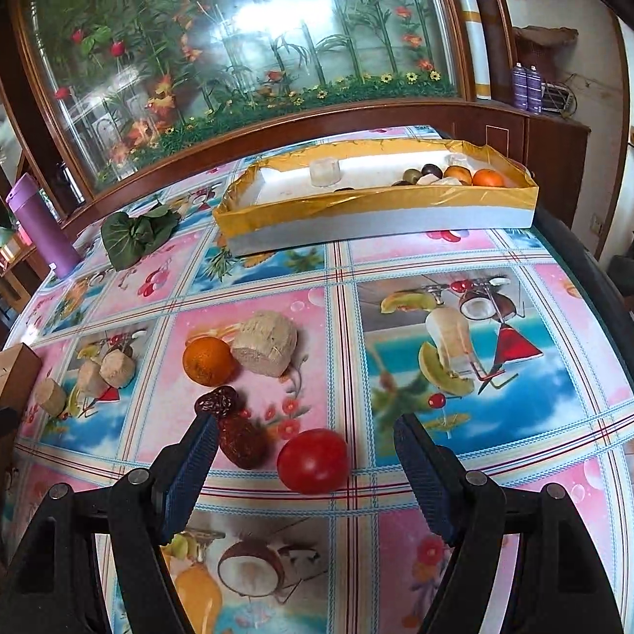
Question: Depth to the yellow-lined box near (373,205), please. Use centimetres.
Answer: 21.1

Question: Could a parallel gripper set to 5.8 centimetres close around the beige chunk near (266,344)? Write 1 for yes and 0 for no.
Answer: 1

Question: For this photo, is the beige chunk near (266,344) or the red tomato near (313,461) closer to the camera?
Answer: red tomato

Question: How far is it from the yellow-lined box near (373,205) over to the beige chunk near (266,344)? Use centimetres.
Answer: 13.9

